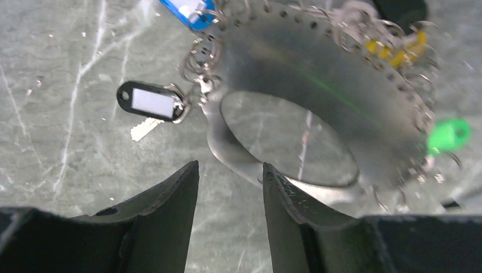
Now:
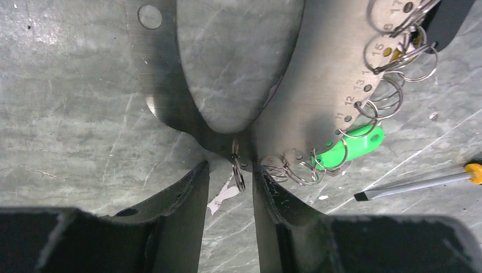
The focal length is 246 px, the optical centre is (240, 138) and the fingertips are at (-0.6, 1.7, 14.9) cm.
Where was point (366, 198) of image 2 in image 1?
[456, 203]
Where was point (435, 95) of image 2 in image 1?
[477, 77]
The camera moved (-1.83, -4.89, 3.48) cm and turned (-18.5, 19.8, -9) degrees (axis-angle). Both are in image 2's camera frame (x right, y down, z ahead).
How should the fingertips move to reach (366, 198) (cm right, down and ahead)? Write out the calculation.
Same point in image 1: (456, 203)
Lens distortion: small
Without the rotation = (456, 203) rotated by (18.5, -19.8, 9) degrees = (328, 137)
Disparity in y = 137 - 198 = -61 px
Pixels from centre = 137 - 138 = -1 px
Depth = (focal length * move down - pixels from centre * move ahead) / disparity = (246 * (-4.89) - (-1) * 3.48) / (-61) = (-1202.94 - (-3.48)) / (-61) = -1199.46 / (-61) = 19.7 cm
Right of the camera = (x - centre x) * depth / focal length = (366 - 240) * 19.7 / 246 = 10.1 cm
Down from the camera = (y - centre y) * depth / focal length = (198 - 138) * 19.7 / 246 = 4.8 cm
Offset = (right, down, depth) - fingertips = (10.1, 4.8, 19.7) - (-0.6, 1.7, 14.9) = (10.7, 3.1, 4.8) cm
If I closed now, would that point be between the fingertips? no
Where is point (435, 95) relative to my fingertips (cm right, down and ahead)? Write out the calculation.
Same point in image 1: (477, 77)
Lens distortion: small
Without the rotation = (477, 77) rotated by (18.5, -19.8, 9) degrees = (375, 37)
Disparity in x = 375 - 435 = -60 px
Pixels from centre = 375 - 240 = 135 px
Depth = (focal length * move right - pixels from centre * move ahead) / disparity = (246 * (-1.83) - 135 * 3.48) / (-60) = (-450.18 - 469.8) / (-60) = -919.98 / (-60) = 15.3 cm
Right of the camera ~ 12.3 cm
Down from the camera ~ -2.7 cm
Offset = (right, down, depth) - fingertips = (12.3, -2.7, 15.3) - (-0.6, 1.7, 14.9) = (12.9, -4.4, 0.4) cm
If I closed now, would that point be between the fingertips? no
